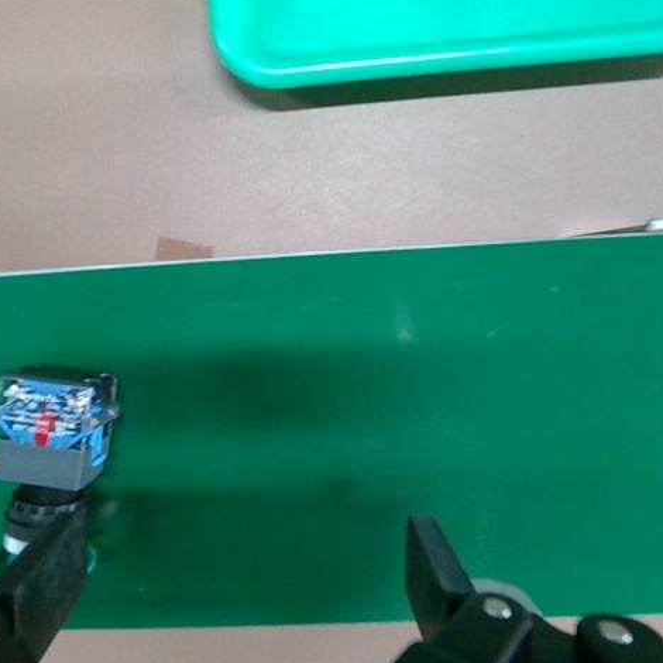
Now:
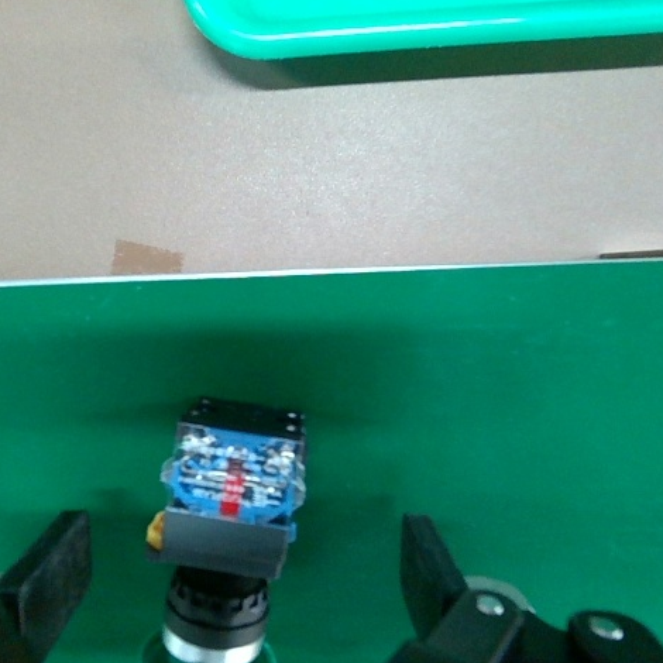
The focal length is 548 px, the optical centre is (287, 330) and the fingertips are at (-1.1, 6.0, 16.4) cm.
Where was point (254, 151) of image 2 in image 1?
[270, 161]
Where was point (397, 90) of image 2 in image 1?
[386, 109]
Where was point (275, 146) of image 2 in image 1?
[288, 156]
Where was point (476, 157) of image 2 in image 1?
[452, 161]
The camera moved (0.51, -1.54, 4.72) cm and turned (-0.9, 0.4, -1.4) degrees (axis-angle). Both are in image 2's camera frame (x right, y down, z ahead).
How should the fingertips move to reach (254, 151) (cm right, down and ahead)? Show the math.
Match in image 1: (270, 161)
Lens distortion: small
Corrected for the turn = (270, 161) rotated by (0.9, -0.4, 1.4) degrees = (270, 151)
Parallax in x = 270 − 254 = 16 px
Pixels from centre = 270 − 287 = -17 px
Depth = (focal length × move right − pixels from centre × move ahead) ÷ parallax = (548 × 0.51 − (-17) × 4.72) ÷ 16 = (279.48 − (-80.24)) ÷ 16 = 359.72 ÷ 16 = 22.5 cm
Right of the camera = (x − centre x) × depth ÷ focal length = (254 − 287) × 22.5 ÷ 548 = -1.4 cm
Down from the camera = (y − centre y) × depth ÷ focal length = (151 − 330) × 22.5 ÷ 548 = -7.3 cm
From the fingertips = (right, down, depth) − fingertips = (-1.4, -7.3, 22.5) − (-1.1, 6.0, 16.4) = (-0.3, -13.3, 6.1) cm
Is that point where the fingertips would close? no
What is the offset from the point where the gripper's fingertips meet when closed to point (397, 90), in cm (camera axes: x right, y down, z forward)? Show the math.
Match in image 1: (386, 109)
Lens distortion: small, but the parallax is too slight for a reliable depth
Depth by eye ≈ 21.6 cm
Right of the camera = (x − centre x) × depth ÷ focal length = (397 − 287) × 21.6 ÷ 548 = 4.3 cm
Down from the camera = (y − centre y) × depth ÷ focal length = (90 − 330) × 21.6 ÷ 548 = -9.5 cm
From the fingertips = (right, down, depth) − fingertips = (4.3, -9.5, 21.6) − (-1.1, 6.0, 16.4) = (5.4, -15.5, 5.2) cm
Is that point where the fingertips would close? no
